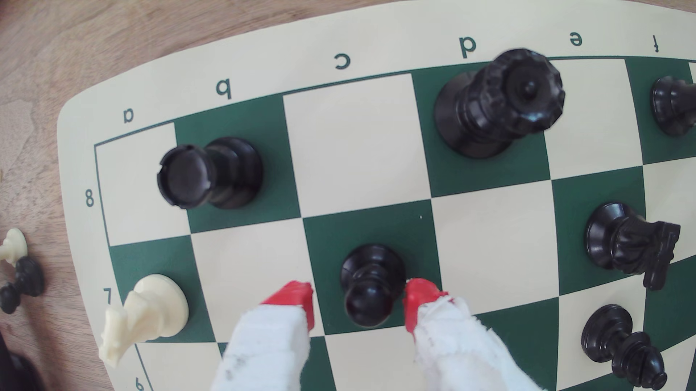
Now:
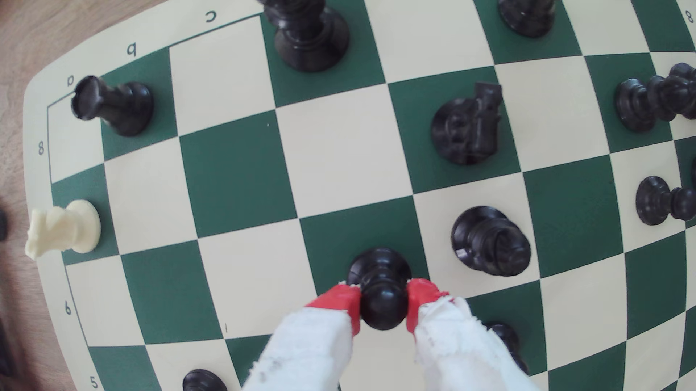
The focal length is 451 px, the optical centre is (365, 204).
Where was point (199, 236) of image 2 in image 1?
[329, 332]
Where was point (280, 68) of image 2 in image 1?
[438, 147]
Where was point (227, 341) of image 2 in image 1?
out of view
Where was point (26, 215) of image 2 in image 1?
[72, 276]
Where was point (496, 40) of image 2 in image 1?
[647, 136]
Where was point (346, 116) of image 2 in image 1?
[509, 212]
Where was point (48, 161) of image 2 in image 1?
[102, 217]
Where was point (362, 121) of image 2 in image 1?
[526, 220]
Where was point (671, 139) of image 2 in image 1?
out of view
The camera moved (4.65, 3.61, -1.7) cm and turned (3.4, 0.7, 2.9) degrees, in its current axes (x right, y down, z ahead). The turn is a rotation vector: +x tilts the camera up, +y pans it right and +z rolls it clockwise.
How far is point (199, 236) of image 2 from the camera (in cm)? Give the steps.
Match in image 1: (329, 332)
Lens distortion: too large to triangulate
Depth ≈ 14.4 cm
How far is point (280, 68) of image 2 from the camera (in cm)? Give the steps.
Match in image 1: (438, 147)
Lens distortion: too large to triangulate
Depth ≈ 14.1 cm
